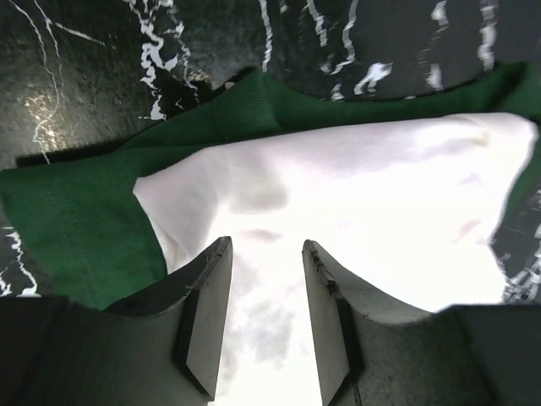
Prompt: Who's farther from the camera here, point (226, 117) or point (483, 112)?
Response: point (483, 112)

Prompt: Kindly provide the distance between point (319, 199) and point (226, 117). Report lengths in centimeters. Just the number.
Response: 6.1

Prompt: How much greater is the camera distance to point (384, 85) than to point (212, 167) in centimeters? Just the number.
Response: 3.2

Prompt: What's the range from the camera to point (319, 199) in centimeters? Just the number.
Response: 17.0

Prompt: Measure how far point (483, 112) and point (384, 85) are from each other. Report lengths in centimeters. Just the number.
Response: 7.3

